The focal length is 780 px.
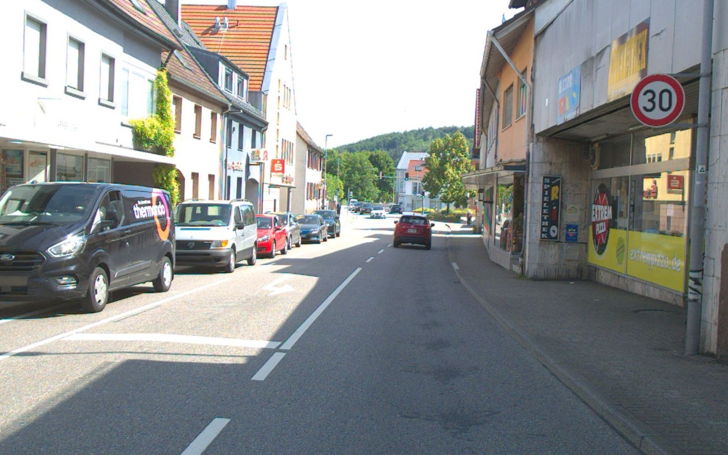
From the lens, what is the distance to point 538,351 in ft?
32.0

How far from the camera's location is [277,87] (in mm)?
47109

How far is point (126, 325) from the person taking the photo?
34.8 ft

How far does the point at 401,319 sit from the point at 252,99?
32.4 m

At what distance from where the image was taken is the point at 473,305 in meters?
15.4

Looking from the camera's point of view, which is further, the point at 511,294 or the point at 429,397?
the point at 511,294

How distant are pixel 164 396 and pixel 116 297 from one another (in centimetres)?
647

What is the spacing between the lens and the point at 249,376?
7.35 meters

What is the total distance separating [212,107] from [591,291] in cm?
2207

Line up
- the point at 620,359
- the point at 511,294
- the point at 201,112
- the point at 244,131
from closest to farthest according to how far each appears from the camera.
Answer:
the point at 620,359 < the point at 511,294 < the point at 201,112 < the point at 244,131

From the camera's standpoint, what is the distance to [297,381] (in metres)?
7.34

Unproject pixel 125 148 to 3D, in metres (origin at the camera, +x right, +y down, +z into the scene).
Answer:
(-6.55, -2.06, 21.41)

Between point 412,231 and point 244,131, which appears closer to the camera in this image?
point 412,231

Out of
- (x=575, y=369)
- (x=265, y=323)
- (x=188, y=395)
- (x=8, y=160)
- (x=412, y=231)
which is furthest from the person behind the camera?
(x=412, y=231)

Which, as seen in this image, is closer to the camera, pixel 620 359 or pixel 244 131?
pixel 620 359

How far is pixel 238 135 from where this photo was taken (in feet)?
123

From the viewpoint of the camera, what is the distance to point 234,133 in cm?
3854

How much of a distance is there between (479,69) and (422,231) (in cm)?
1207

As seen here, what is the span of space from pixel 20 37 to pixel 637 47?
506 inches

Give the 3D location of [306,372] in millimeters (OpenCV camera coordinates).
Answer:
(-573, 1373, 7781)

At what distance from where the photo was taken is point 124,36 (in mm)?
23417

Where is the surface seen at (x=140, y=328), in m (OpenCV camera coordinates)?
(-2.92, 1.25, 10.21)

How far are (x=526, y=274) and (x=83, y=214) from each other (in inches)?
476
